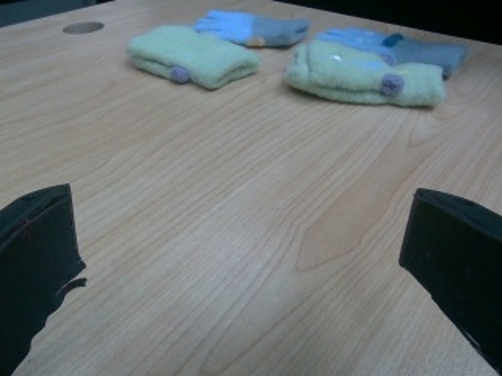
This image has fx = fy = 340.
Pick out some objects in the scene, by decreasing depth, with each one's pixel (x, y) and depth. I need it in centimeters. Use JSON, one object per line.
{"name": "light green folded towel", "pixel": [178, 54], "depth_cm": 29.3}
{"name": "light green folded towel", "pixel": [333, 71], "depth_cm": 25.1}

